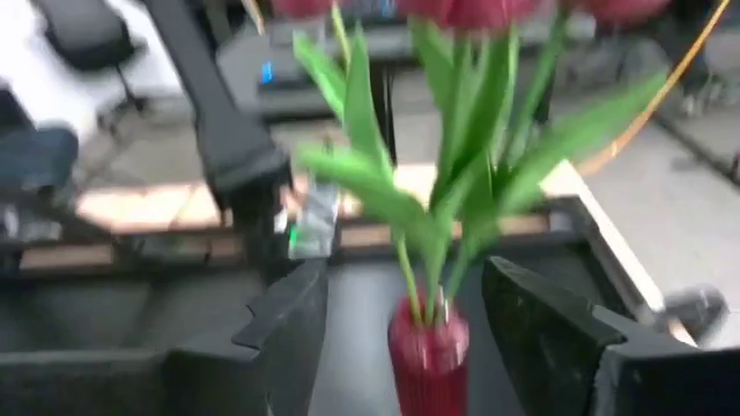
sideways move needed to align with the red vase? Right 2 cm
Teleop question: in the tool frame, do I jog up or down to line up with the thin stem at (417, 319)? Down
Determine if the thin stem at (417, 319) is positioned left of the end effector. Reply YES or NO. NO
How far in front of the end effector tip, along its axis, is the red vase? 9 cm
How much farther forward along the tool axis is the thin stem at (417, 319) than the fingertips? 9 cm
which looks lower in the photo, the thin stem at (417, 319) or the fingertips The thin stem at (417, 319)
